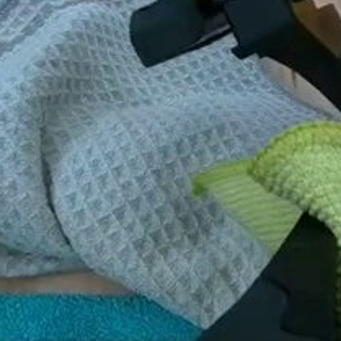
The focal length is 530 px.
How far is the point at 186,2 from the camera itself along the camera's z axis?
18.3cm

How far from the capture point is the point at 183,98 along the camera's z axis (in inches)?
10.55

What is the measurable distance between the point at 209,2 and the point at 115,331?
13.9cm

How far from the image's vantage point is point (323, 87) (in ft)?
0.605

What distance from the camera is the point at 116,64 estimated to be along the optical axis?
0.278m

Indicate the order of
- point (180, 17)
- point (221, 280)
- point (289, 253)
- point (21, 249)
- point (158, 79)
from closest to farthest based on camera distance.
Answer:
point (289, 253) < point (180, 17) < point (221, 280) < point (21, 249) < point (158, 79)

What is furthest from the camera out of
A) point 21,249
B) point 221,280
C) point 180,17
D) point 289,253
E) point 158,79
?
point 158,79

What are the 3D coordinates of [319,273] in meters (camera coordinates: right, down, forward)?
(0.021, 0.015, 0.074)

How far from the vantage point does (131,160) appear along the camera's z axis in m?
0.227

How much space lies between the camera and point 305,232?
0.294ft

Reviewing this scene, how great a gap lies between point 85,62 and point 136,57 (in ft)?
0.109

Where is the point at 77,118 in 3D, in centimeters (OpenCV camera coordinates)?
(-4.0, -2.3, 25.0)

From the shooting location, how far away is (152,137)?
232 millimetres

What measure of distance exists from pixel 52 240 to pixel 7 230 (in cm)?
1.8

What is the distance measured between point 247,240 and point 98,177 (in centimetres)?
6.5

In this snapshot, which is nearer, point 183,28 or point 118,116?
point 183,28

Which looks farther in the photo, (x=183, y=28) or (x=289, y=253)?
(x=183, y=28)

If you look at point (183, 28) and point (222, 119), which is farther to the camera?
point (222, 119)

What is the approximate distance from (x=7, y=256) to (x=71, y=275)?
1.06 inches

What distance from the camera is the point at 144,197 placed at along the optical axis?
0.223 m

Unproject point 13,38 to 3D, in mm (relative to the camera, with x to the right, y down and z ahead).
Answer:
(-76, -66, 285)

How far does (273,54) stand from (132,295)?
12.3cm

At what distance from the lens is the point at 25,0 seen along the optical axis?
0.962 ft
